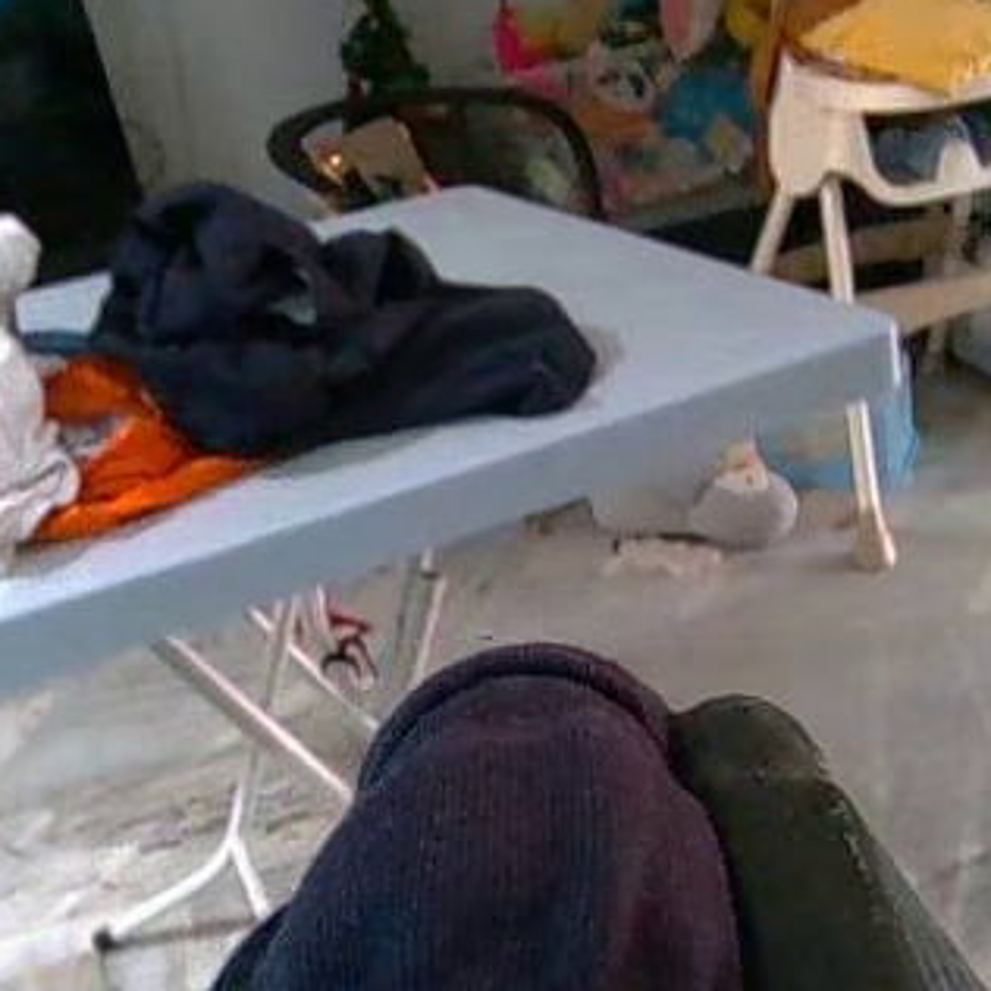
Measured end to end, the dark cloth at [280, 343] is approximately 30 centimetres.
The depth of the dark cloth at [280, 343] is 75 centimetres.
